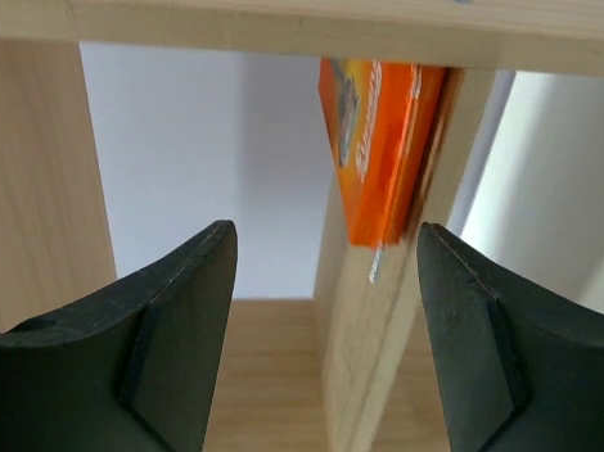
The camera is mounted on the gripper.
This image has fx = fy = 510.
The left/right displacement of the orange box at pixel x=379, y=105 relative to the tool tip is 2.4 centimeters to the right.
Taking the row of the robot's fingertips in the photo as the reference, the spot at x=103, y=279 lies below it.
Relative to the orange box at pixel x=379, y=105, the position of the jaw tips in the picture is lower.
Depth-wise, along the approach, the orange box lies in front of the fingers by 7.0 centimeters.
